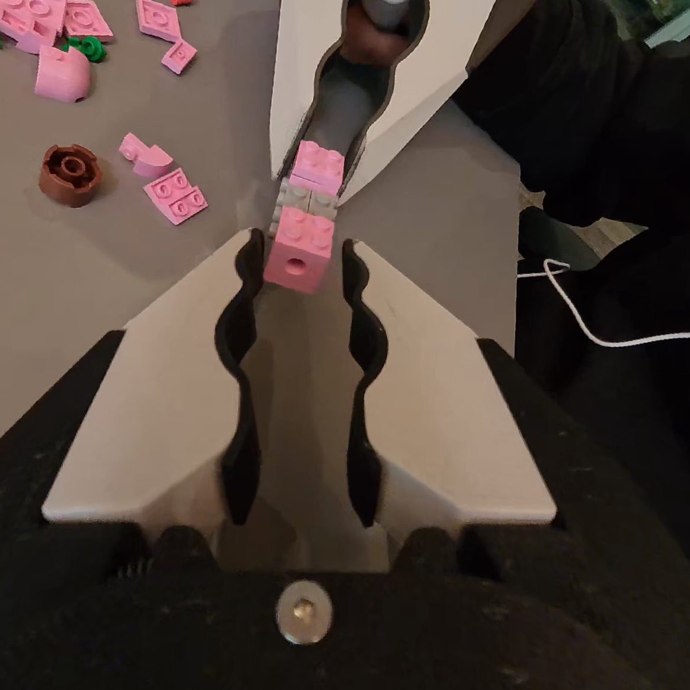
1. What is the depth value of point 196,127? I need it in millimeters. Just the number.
176
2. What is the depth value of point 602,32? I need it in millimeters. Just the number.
295
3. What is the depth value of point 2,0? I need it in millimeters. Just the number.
135
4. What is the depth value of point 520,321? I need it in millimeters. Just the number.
289
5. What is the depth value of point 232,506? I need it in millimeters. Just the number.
75
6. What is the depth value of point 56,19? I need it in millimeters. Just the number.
145
